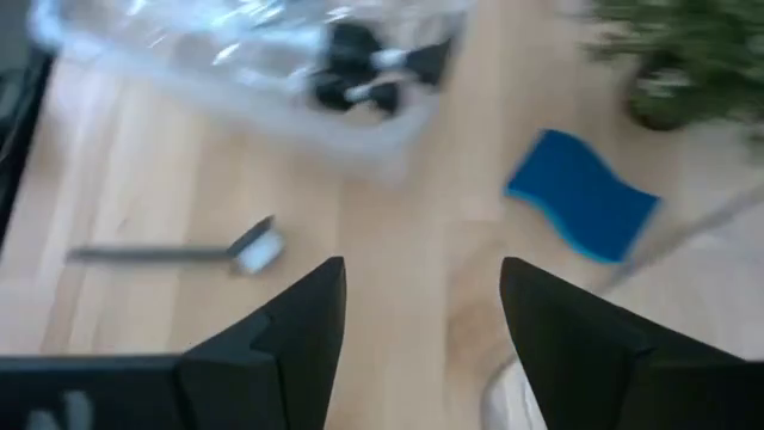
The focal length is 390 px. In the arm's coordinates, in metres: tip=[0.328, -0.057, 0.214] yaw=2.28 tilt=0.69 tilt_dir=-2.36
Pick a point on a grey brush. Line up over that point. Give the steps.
Grey brush: at (179, 250)
Spot straight below the gripper: (408, 321)
Offset right in the image ≈ -0.203 m
Offset up in the image ≈ 0.060 m
Image right, in the arm's axes = (cos(yaw), sin(yaw)) = (cos(2.28), sin(2.28)) = (-0.651, 0.759)
Image up, in the arm's axes = (-sin(yaw), cos(yaw)) = (-0.759, -0.651)
Move = offset right · image right + offset up · image up = -0.203 · (-0.651, 0.759) + 0.060 · (-0.759, -0.651) = (0.087, -0.193) m
Goal = tip + move = (0.328, -0.057) + (0.087, -0.193) = (0.415, -0.250) m
Distance to move = √(0.087² + (-0.193)²) = 0.212 m
Lined up to begin with (within 0.02 m)? 0.212 ≥ 0.02, so no
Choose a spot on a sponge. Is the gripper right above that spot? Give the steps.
Sponge: at (584, 209)
Spot straight below the gripper: (408, 321)
Offset right in the image ≈ 0.145 m
Offset up in the image ≈ 0.085 m
Image right, in the arm's axes = (cos(yaw), sin(yaw)) = (cos(2.28), sin(2.28)) = (-0.651, 0.759)
Image up, in the arm's axes = (-sin(yaw), cos(yaw)) = (-0.759, -0.651)
Move = offset right · image right + offset up · image up = 0.145 · (-0.651, 0.759) + 0.085 · (-0.759, -0.651) = (-0.159, 0.055) m
Goal = tip + move = (0.328, -0.057) + (-0.159, 0.055) = (0.169, -0.002) m
Distance to move = √((-0.159)² + 0.055²) = 0.168 m
Lined up (within 0.02 m)? 0.168 ≥ 0.02, so no
